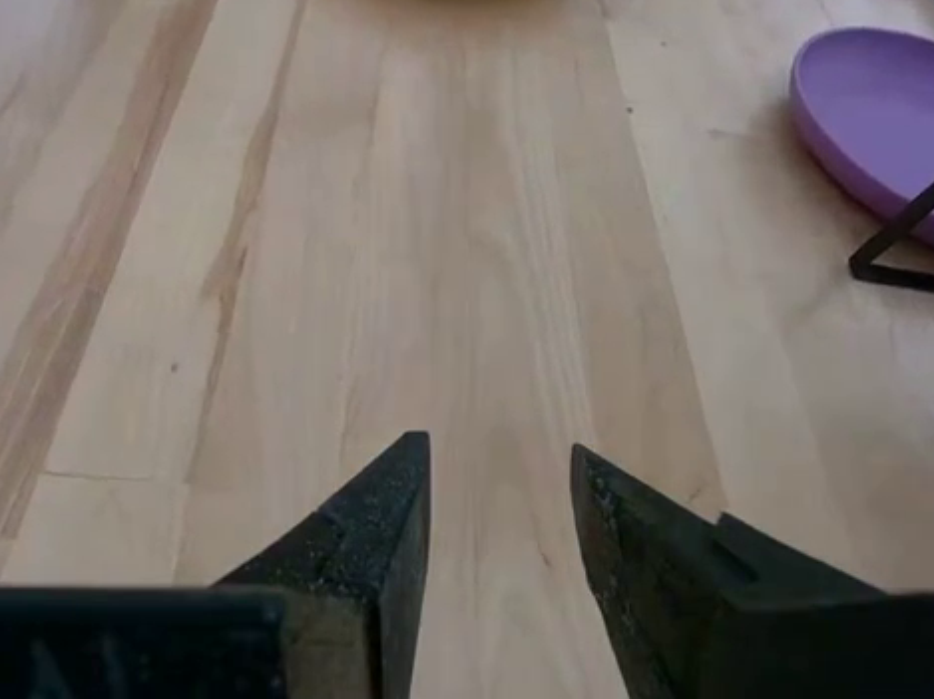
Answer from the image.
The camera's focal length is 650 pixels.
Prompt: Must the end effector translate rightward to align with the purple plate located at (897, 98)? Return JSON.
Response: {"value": true}

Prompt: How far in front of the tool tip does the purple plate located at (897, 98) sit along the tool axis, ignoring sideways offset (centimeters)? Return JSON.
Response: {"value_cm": 34.1}

